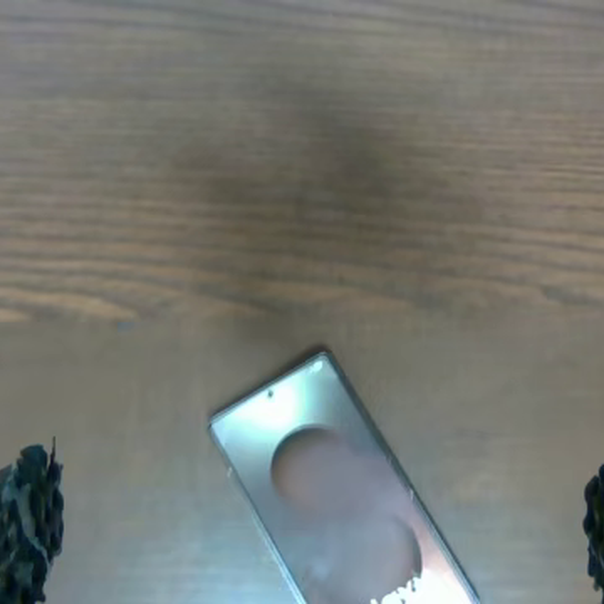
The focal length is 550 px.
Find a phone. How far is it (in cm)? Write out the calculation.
Pixel: (344, 522)
Opposite edges: (274, 550), (403, 472)
Apparent span = √((403 − 274)² + (550 − 472)²) = 151 px
Real span ≈ 7.9 cm
Depth = focal length × real span ÷ apparent span = 550 × 7.9 ÷ 151 = 28.8 cm
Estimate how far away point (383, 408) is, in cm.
31.0
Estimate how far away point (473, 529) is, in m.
0.297
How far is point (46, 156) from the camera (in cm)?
33.5
